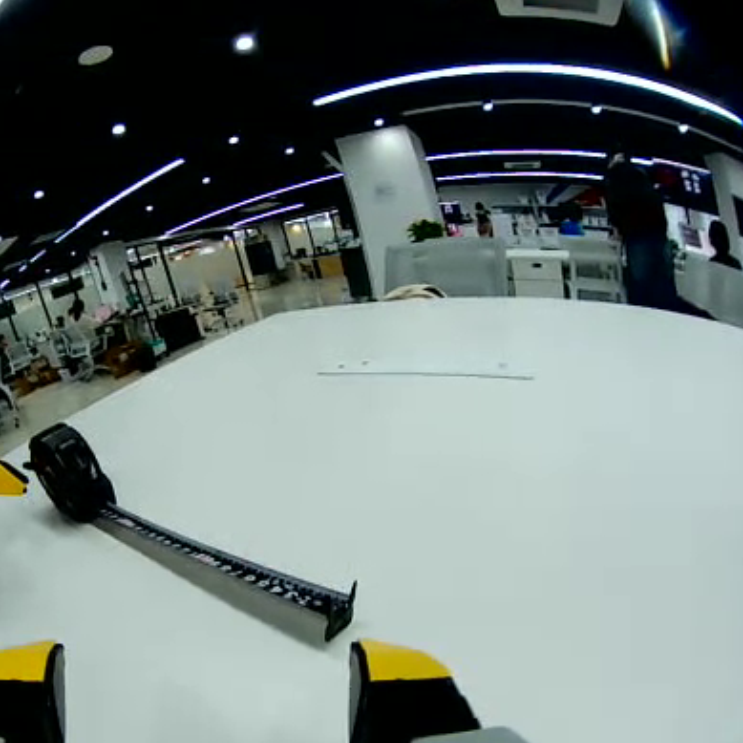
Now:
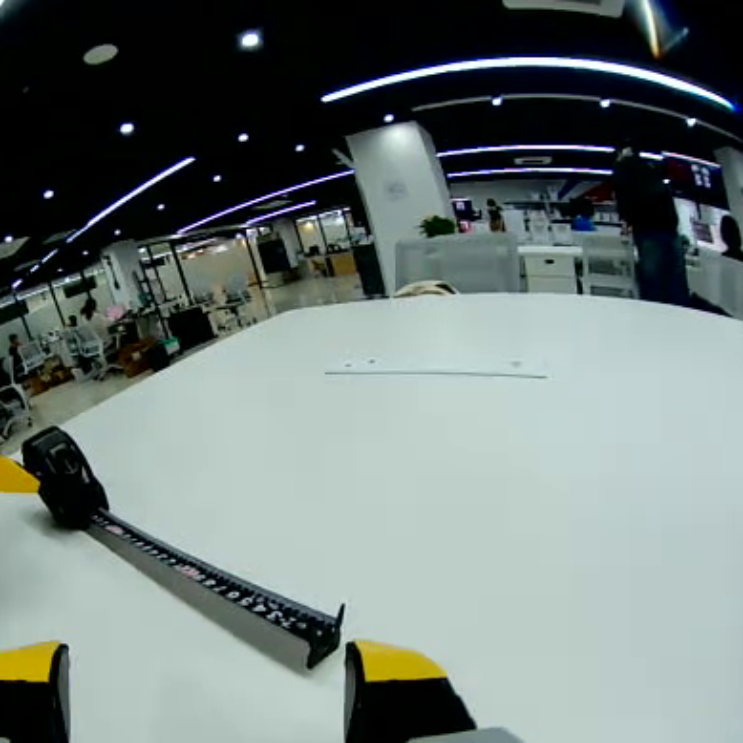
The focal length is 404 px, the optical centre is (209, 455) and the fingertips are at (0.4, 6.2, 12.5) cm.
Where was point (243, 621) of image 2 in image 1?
[259, 602]
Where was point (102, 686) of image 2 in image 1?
[100, 684]
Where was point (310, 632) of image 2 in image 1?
[326, 608]
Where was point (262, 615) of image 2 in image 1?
[279, 596]
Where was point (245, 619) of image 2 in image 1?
[261, 600]
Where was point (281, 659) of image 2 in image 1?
[298, 636]
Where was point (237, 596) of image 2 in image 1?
[254, 579]
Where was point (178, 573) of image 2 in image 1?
[193, 561]
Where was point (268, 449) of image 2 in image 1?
[269, 446]
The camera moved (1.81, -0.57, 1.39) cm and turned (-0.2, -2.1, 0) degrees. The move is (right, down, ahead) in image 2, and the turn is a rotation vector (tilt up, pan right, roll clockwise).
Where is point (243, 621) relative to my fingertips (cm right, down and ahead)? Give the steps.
Same point in image 1: (259, 602)
Lens distortion: small
With the camera's turn undone = (259, 602) rotated by (0.2, 2.1, 0) degrees = (274, 601)
Disparity in x = 274 - 243 = 31 px
Pixels from centre = 274 - 209 = 65 px
Depth = (focal length × move right - pixels from centre × move ahead) / disparity = (404 × 1.81 - 65 × 1.39) / 31 = (731.24 - 90.35) / 31 = 640.89 / 31 = 20.7 cm
Right of the camera ≈ 1.9 cm
Down from the camera ≈ 9.1 cm
Offset = (right, down, depth) - fingertips = (1.9, 9.1, 20.7) - (0.4, 6.2, 12.5) = (1.5, 2.9, 8.2) cm
Between the fingers? no
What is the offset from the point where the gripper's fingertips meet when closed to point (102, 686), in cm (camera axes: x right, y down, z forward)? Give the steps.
Same point in image 1: (100, 684)
Lens distortion: too large to triangulate
Depth by eye ≈ 18.6 cm
Right of the camera ≈ -5.7 cm
Down from the camera ≈ 12.4 cm
Offset = (right, down, depth) - fingertips = (-5.7, 12.4, 18.6) - (0.4, 6.2, 12.5) = (-6.1, 6.2, 6.1) cm
Between the fingers? no
